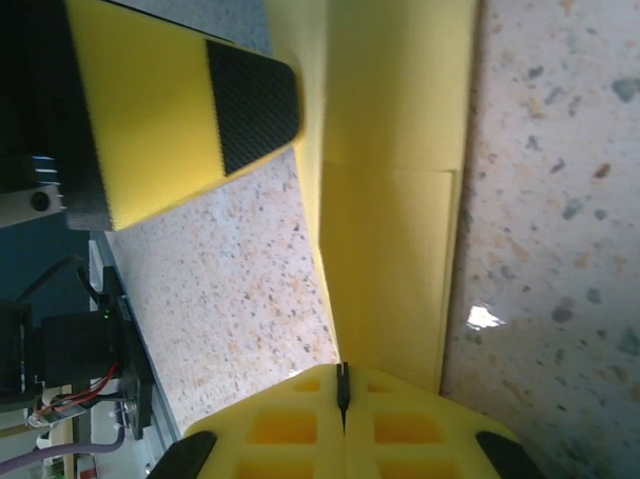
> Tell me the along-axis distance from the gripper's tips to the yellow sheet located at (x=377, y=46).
approx. 3.0 centimeters
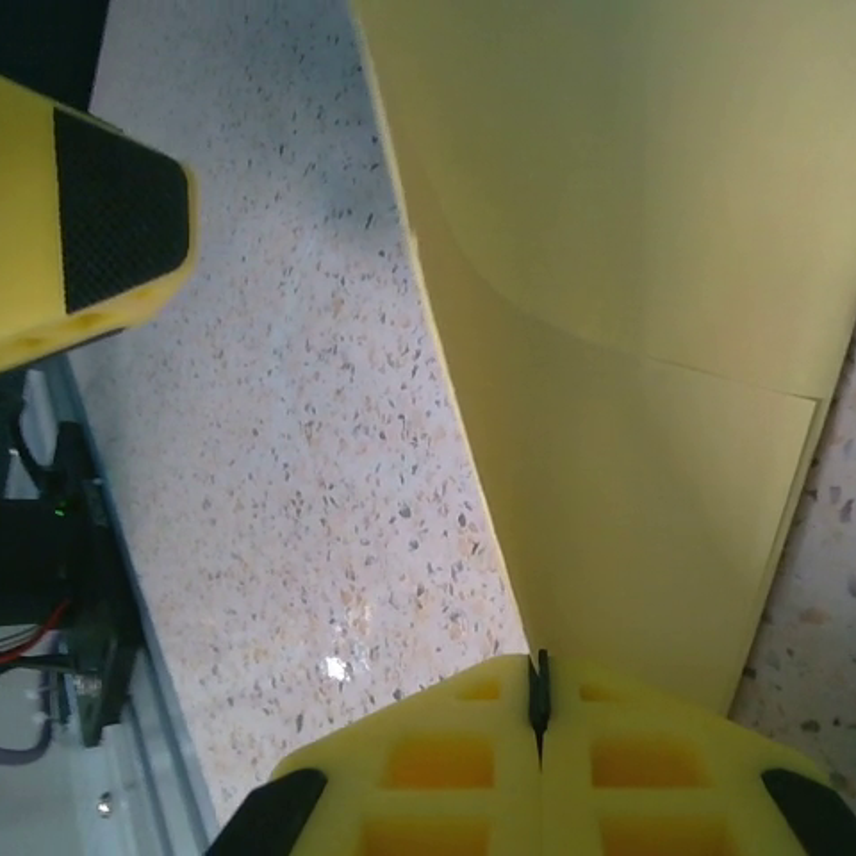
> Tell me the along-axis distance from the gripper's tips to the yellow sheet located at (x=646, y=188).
approx. 4.2 centimeters
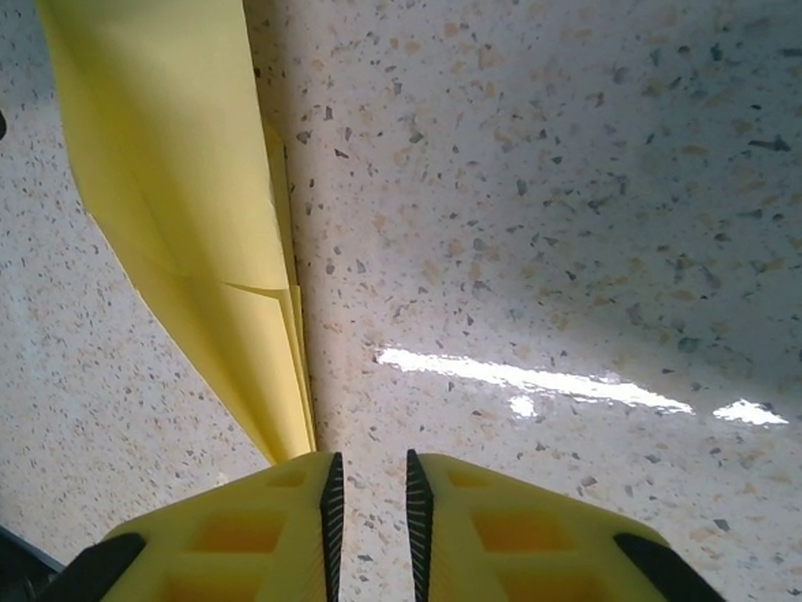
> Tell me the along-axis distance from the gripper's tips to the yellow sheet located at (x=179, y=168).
approx. 8.5 centimeters
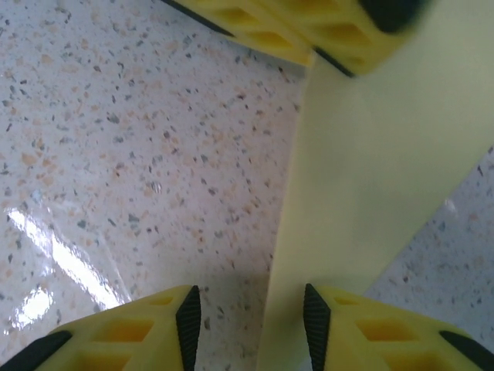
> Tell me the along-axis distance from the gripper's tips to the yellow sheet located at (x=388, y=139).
approx. 4.8 centimeters
